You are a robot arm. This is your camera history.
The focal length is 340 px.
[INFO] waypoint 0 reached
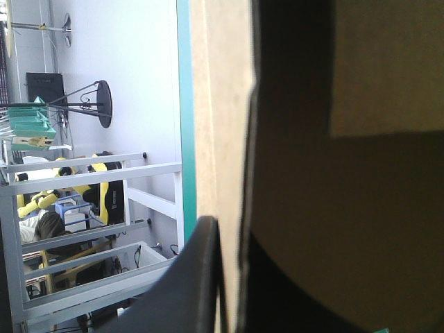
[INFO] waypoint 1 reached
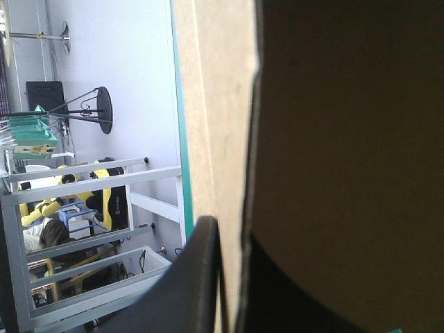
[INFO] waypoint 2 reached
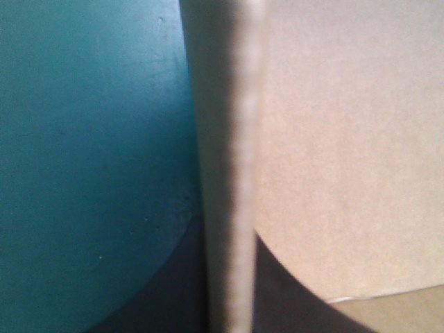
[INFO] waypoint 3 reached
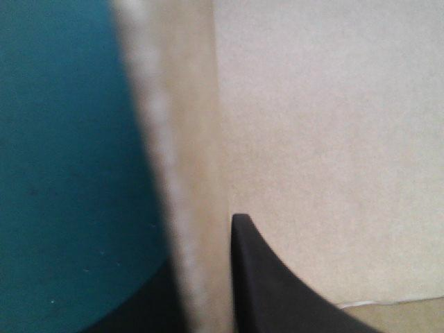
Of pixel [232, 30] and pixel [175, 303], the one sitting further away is pixel [232, 30].
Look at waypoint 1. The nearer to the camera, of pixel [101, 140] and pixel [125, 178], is pixel [125, 178].
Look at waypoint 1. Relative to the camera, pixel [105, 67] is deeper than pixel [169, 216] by 1.3 meters.
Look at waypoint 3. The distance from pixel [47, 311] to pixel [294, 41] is 0.2 meters.
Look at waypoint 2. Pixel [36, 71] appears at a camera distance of 0.2 meters.
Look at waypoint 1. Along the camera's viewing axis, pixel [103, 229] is 3.5 meters out.
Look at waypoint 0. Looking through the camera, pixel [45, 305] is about 1.6 meters away.
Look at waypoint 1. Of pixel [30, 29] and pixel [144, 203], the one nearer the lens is pixel [144, 203].
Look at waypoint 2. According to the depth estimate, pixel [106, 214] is 0.2 meters from the camera.
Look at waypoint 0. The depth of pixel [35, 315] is 1.6 meters.
